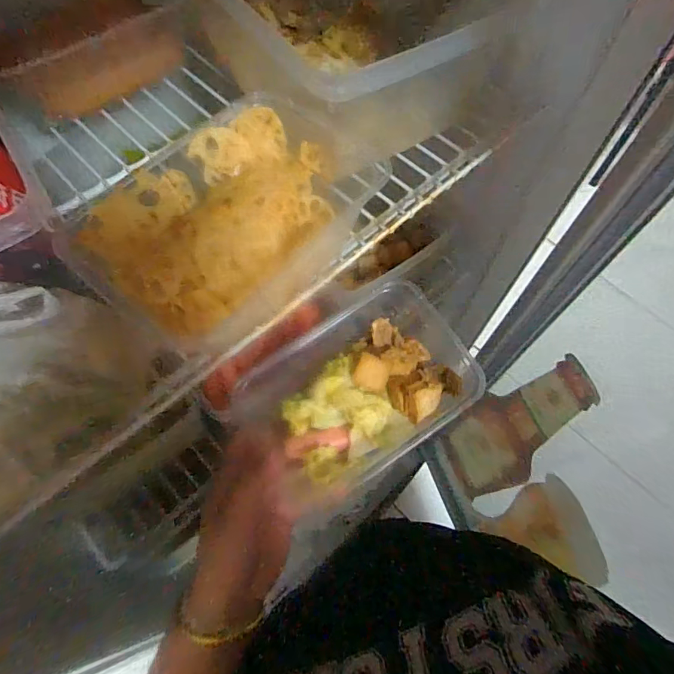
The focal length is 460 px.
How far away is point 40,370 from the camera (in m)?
0.254

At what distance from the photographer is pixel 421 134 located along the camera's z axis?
0.374 m

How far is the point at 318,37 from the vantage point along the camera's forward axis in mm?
422

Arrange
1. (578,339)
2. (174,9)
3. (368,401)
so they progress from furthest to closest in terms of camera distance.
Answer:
(578,339) → (174,9) → (368,401)

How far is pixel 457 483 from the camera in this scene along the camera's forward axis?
45.98 inches

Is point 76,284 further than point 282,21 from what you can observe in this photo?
No

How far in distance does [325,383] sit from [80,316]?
0.170 m

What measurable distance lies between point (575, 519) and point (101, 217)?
2.422 feet

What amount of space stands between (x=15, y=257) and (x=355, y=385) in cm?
22.7

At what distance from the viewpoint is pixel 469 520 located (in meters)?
1.163

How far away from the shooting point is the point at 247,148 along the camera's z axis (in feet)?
1.035

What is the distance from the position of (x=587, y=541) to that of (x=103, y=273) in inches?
28.83

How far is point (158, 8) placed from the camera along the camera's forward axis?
0.388 metres

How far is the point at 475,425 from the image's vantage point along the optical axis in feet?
3.039

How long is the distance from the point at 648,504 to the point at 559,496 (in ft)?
0.484

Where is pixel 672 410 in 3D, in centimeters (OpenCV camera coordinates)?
(38.9, 8.5, 53.7)

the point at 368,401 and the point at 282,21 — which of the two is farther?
the point at 282,21

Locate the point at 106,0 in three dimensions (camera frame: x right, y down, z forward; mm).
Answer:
(-183, -268, 369)

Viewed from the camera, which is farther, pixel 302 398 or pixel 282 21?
pixel 282 21

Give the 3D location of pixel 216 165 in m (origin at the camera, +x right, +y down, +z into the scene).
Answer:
(-0.079, -0.113, 0.305)

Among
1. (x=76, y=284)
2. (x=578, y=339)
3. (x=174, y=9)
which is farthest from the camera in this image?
(x=578, y=339)

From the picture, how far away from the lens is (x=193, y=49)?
1.360 feet

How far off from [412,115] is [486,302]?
0.286m
